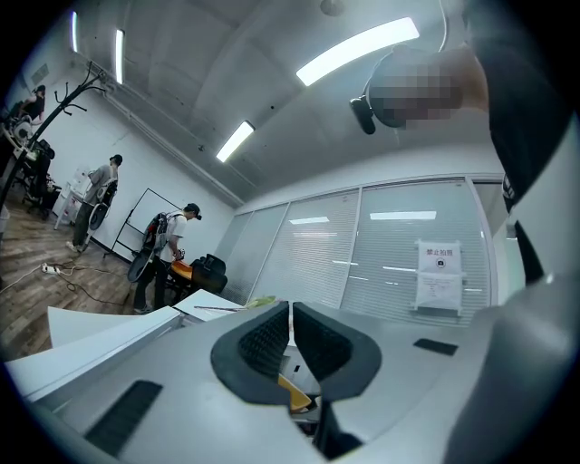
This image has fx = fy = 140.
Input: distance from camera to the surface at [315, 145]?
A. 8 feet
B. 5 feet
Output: A
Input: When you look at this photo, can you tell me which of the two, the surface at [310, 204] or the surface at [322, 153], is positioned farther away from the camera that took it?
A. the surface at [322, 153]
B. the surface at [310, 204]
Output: A
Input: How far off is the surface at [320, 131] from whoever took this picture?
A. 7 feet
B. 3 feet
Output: A
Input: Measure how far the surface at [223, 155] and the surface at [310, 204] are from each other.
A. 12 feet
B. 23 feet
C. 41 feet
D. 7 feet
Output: D
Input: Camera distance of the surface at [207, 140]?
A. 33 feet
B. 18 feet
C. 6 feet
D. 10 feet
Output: D
